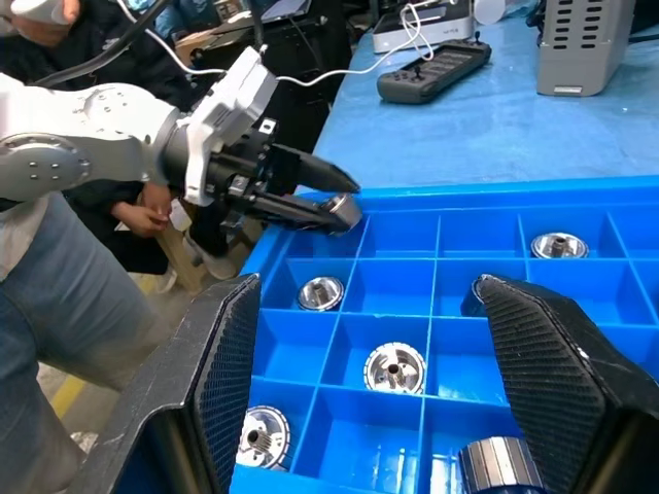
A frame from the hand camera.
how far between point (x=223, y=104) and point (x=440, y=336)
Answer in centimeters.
It comes to 18.5 cm.
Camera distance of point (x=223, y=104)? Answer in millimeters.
233 mm, roughly.
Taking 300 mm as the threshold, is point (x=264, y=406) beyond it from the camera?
no
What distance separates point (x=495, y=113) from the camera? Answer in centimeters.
Roughly 51.7 cm.
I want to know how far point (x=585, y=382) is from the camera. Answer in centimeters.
The camera is 6.4 cm from point (x=585, y=382).
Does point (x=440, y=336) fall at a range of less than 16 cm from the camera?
no
